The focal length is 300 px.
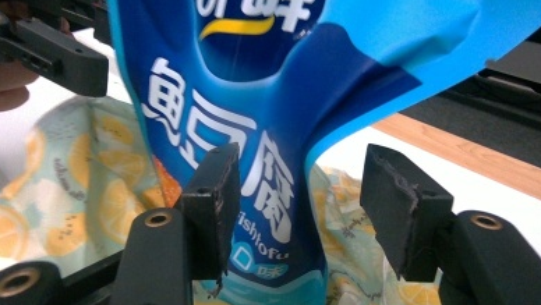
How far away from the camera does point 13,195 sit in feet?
0.583

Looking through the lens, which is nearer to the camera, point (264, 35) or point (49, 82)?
point (264, 35)

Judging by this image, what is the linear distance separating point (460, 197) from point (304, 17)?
0.283 meters

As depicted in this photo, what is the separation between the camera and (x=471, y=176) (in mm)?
322

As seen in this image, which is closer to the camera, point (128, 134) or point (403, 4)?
point (403, 4)

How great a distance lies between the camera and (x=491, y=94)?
170.1cm

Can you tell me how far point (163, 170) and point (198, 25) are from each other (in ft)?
0.279

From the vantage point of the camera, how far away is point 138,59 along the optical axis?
16.4 centimetres

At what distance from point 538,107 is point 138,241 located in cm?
213.4

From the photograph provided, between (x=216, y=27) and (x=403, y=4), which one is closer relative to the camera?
(x=403, y=4)

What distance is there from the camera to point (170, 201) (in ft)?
0.588

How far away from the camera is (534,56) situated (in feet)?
4.166

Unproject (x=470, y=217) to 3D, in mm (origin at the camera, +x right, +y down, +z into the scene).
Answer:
(45, 15, 67)

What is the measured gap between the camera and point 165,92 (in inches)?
6.33

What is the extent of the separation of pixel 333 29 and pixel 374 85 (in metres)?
0.022

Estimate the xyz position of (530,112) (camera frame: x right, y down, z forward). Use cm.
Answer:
(136.3, -21.1, 157.2)

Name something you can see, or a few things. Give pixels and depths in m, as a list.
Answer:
- bag (255, 127): 0.125 m

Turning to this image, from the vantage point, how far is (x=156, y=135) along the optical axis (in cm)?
17.5
